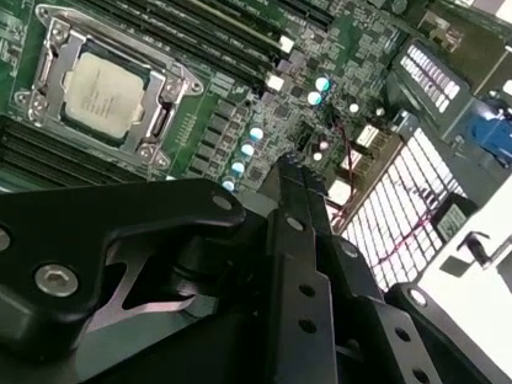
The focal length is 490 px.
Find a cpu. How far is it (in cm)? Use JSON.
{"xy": [105, 94], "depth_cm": 28.9}
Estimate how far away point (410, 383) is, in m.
0.078
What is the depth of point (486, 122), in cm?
17.8
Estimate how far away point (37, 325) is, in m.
0.068
